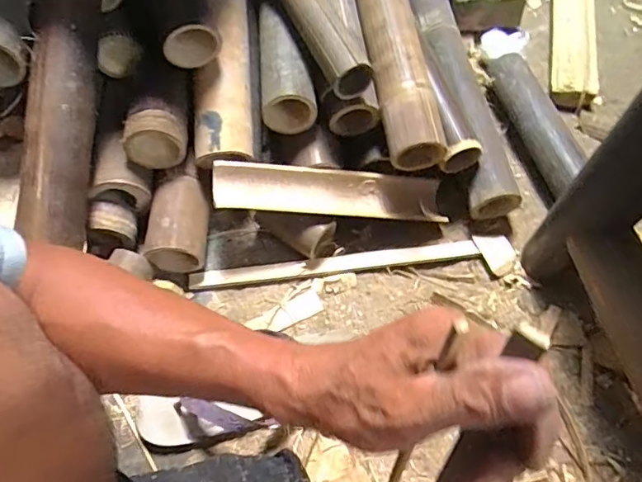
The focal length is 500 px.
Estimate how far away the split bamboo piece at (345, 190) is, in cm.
62.7
